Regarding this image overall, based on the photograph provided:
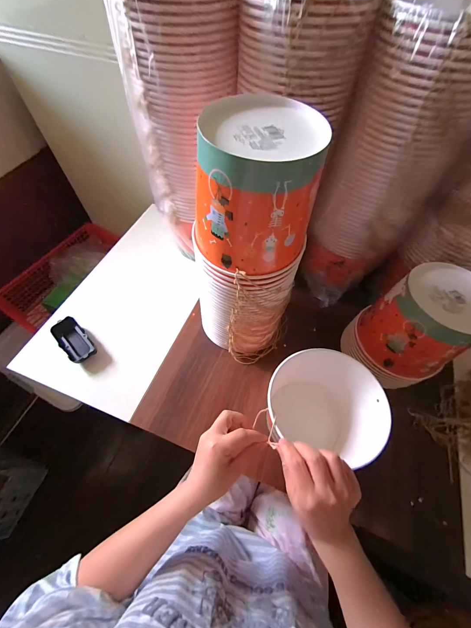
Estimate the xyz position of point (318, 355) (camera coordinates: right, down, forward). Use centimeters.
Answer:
(15.6, 8.1, 47.7)

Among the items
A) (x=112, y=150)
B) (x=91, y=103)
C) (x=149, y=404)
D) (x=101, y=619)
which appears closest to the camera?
(x=101, y=619)

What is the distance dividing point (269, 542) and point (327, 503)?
291mm

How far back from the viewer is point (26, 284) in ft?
2.996

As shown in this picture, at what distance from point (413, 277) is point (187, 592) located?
1.637 ft

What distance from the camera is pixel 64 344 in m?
0.506

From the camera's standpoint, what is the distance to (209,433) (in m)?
0.318

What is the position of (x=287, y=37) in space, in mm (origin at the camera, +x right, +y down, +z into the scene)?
(57, -306, 295)

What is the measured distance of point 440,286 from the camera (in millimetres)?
399

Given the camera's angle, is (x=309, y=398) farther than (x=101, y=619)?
Yes

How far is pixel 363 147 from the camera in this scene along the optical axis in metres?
0.367

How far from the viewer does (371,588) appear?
0.269 m

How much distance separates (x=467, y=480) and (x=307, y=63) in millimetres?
664

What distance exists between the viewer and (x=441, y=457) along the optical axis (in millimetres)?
437

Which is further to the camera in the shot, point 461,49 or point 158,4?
point 158,4

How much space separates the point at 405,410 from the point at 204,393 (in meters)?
0.384

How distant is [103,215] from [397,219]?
1156mm

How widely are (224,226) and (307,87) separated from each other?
0.219 metres

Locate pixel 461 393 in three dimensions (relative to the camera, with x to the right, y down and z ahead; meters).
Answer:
(0.440, 0.157, 0.494)

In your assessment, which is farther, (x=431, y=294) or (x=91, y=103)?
(x=91, y=103)

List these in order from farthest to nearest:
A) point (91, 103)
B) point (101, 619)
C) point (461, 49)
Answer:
point (91, 103), point (461, 49), point (101, 619)

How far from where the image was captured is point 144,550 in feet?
0.940

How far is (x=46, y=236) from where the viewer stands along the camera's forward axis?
3.194 ft
